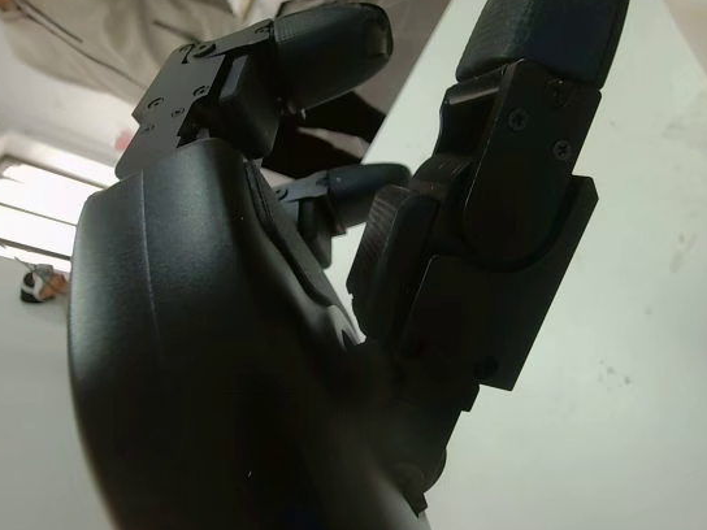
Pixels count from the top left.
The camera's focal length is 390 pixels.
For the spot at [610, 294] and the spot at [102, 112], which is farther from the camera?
spot at [102, 112]
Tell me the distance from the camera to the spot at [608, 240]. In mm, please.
245
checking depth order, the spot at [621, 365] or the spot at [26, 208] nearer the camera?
spot at [621, 365]
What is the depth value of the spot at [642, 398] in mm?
208
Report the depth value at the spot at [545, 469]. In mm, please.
239
